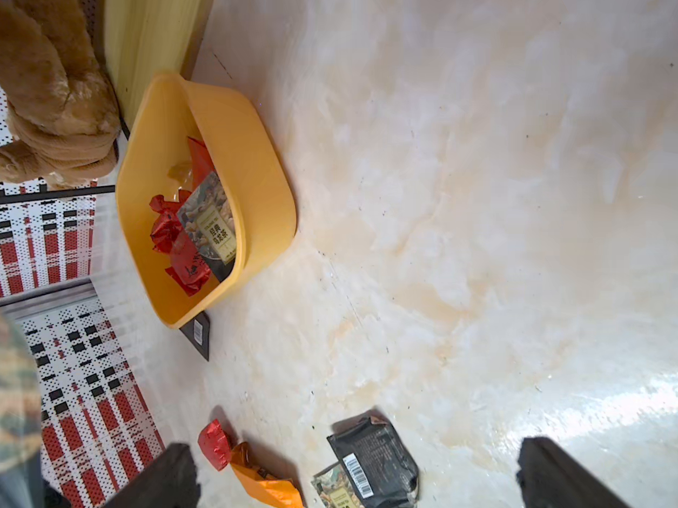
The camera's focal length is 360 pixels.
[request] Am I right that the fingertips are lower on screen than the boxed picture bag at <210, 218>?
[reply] Yes.
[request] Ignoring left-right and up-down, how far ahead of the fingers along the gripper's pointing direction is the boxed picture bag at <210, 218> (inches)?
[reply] 10.4 in.
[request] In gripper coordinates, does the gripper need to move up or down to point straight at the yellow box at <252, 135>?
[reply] Up.
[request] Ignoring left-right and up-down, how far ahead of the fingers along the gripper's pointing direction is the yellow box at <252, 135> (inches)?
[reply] 8.9 in.
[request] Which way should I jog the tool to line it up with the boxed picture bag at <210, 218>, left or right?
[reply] Left.
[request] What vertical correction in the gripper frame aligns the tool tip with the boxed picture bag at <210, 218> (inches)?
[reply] Down: 1.2 in.
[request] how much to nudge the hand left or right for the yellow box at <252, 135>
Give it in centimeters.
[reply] Left: 8.0 cm.
